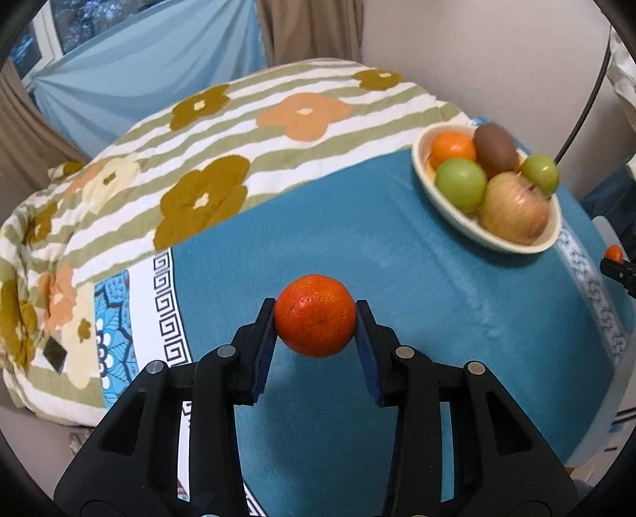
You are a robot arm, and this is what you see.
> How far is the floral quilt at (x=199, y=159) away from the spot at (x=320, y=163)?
33.5 centimeters
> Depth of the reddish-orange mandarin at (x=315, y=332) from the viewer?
9.1 centimeters
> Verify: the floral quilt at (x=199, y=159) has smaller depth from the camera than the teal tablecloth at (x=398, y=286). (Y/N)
N
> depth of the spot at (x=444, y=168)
19.2 centimeters
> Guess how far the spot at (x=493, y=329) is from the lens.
15.7 centimeters
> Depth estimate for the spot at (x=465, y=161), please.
18.5 centimeters
